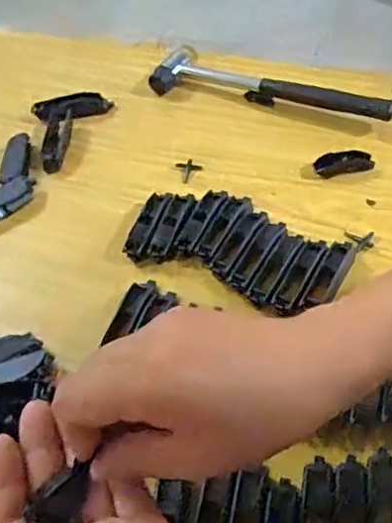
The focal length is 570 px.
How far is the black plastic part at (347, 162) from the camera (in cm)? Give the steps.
Edge pixels: (313, 168), (371, 157)
Real size ~ 5.1 cm
Size in the image = sqrt((371 - 313)**2 + (168 - 157)**2) = 59 px
Distance = focal length * real size / size in the image = 570 * 5.1 / 59 = 49.3 cm
